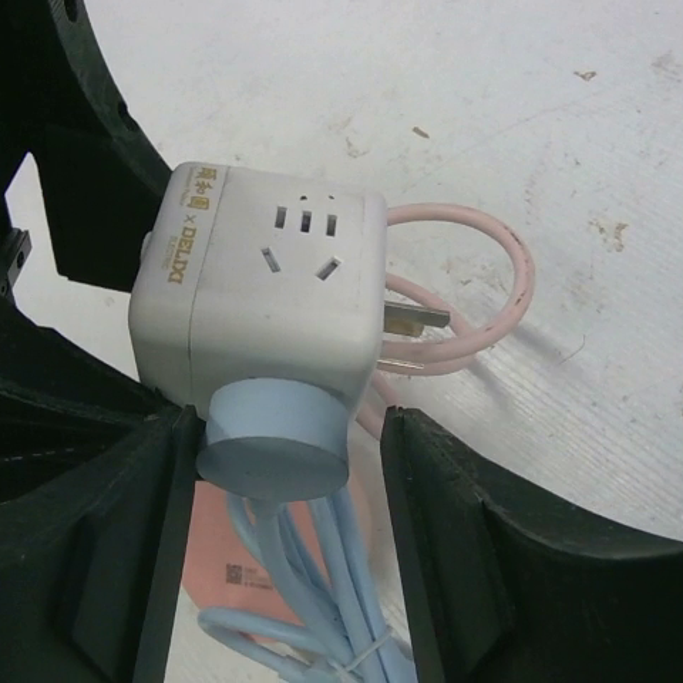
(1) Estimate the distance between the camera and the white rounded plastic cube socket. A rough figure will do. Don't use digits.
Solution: five inches
